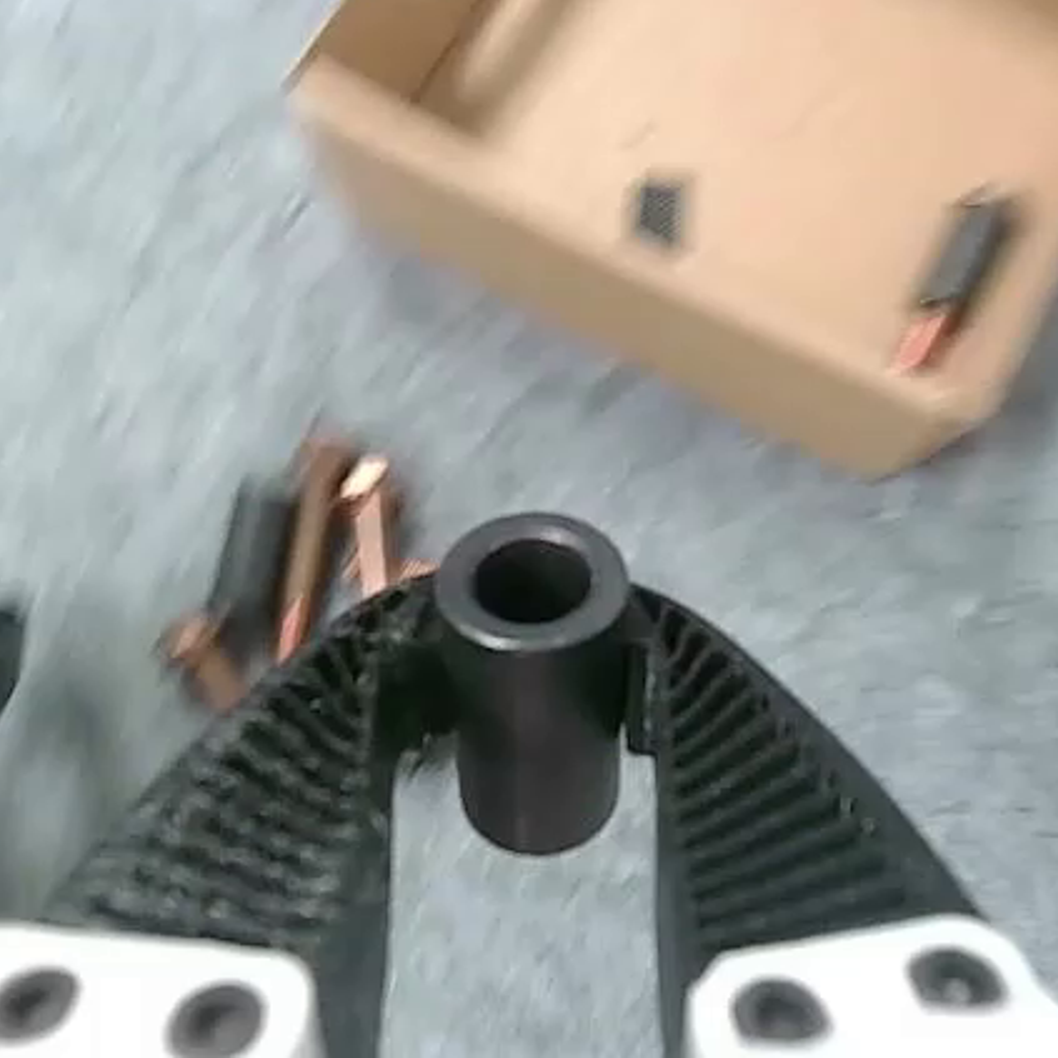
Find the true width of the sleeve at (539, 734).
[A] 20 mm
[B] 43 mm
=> [A]
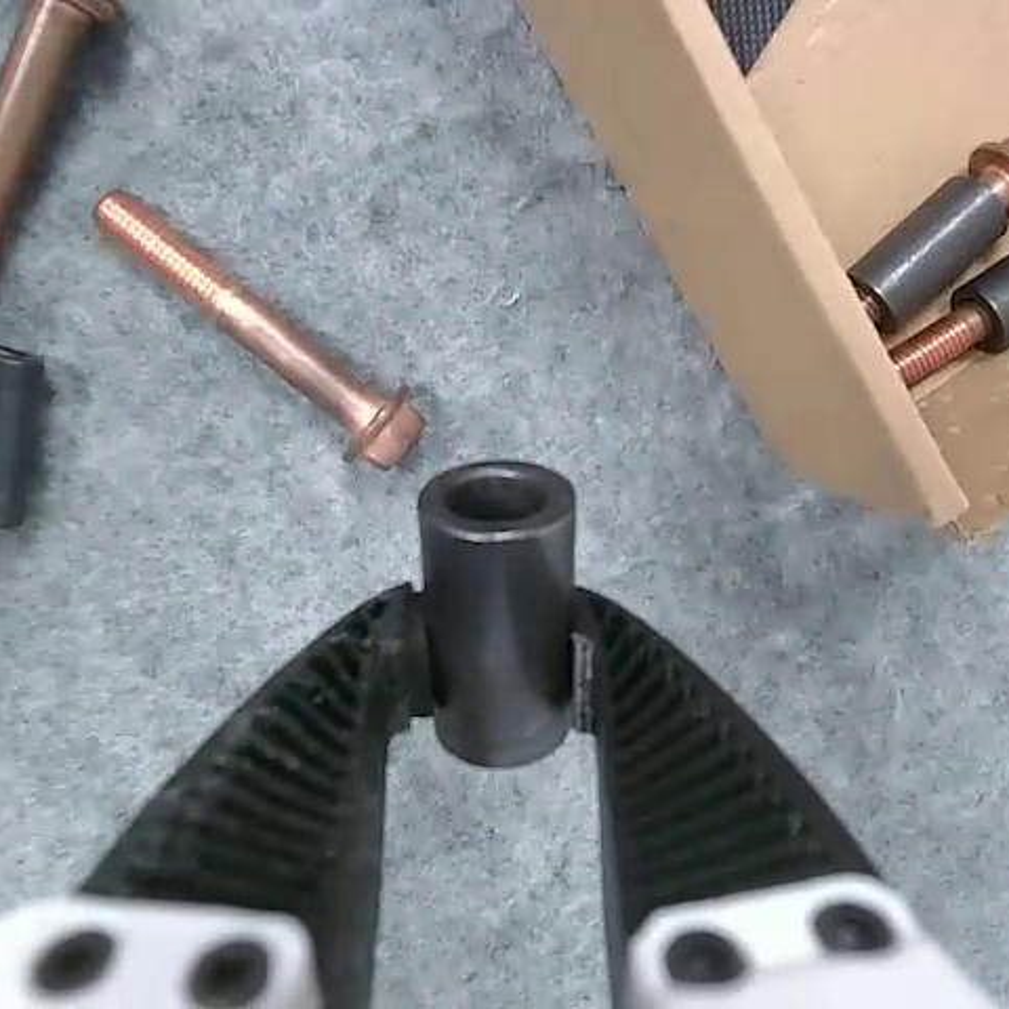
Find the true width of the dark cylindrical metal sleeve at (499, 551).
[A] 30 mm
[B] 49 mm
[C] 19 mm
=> [C]
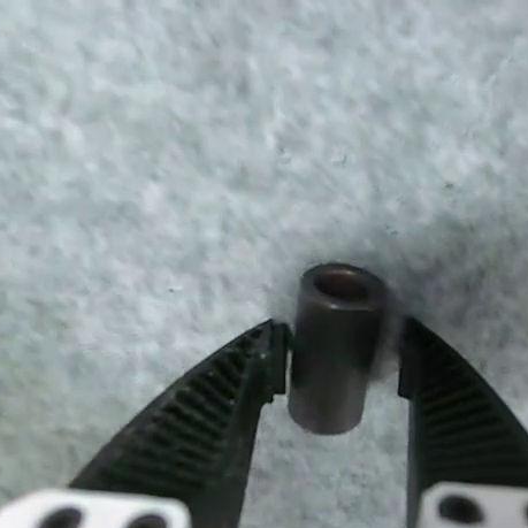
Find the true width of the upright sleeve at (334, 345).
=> 20 mm
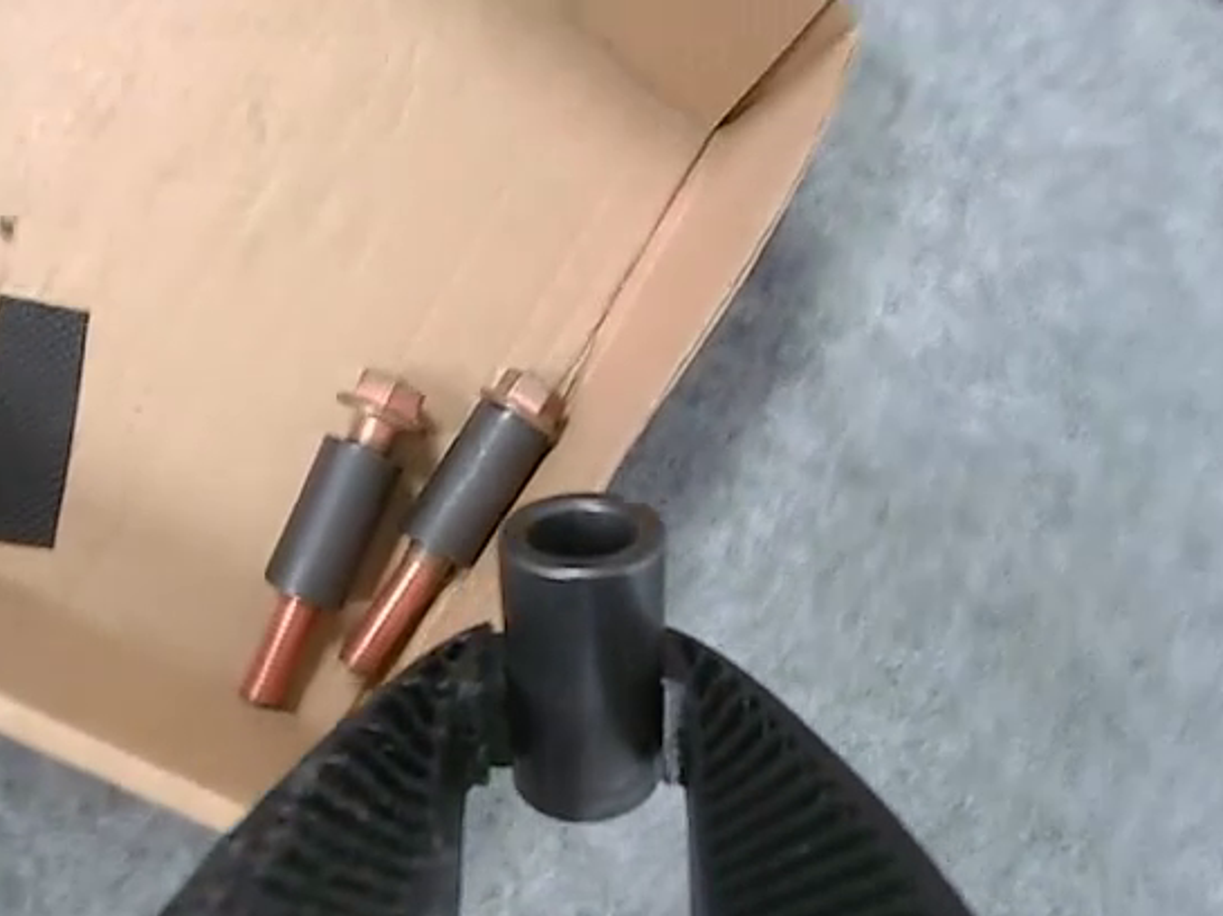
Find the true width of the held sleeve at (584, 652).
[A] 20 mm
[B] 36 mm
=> [A]
